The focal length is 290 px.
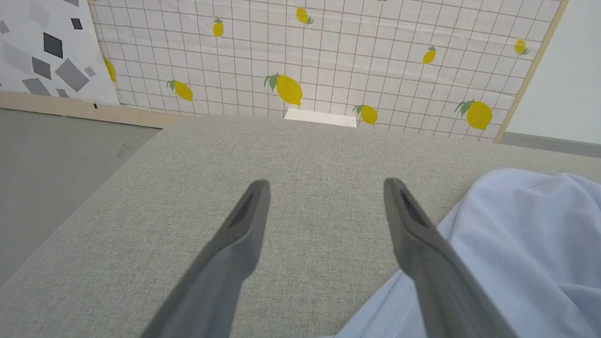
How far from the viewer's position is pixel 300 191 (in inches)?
11.11

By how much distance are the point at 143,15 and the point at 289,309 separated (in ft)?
2.872

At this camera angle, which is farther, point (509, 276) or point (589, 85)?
point (589, 85)

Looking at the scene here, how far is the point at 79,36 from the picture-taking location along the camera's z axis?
83.3cm

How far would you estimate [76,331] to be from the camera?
177mm

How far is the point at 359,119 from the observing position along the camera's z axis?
2.883 ft

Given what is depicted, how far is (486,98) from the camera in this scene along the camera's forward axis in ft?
2.595

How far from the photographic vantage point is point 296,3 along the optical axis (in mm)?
721

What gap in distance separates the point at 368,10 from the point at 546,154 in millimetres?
521

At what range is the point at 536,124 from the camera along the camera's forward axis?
3.272 ft

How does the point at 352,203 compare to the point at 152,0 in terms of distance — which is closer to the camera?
the point at 352,203

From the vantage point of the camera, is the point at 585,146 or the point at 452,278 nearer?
the point at 452,278

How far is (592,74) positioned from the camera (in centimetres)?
87.6

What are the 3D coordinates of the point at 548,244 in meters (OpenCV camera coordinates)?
(0.205, 0.062, 0.230)

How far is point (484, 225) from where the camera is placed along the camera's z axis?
241mm

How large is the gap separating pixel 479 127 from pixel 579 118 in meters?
0.474

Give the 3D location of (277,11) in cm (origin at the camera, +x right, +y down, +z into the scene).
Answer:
(-5.8, -39.7, 73.7)

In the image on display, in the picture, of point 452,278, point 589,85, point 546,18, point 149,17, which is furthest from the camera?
point 589,85

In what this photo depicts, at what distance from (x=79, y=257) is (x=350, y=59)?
729 mm

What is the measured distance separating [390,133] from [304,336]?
0.929ft

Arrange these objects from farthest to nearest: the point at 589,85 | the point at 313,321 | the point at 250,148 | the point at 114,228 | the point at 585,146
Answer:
1. the point at 585,146
2. the point at 589,85
3. the point at 250,148
4. the point at 114,228
5. the point at 313,321

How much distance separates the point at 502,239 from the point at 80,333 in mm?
304

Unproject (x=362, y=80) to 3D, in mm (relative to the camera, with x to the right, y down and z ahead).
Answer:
(172, -246, 811)
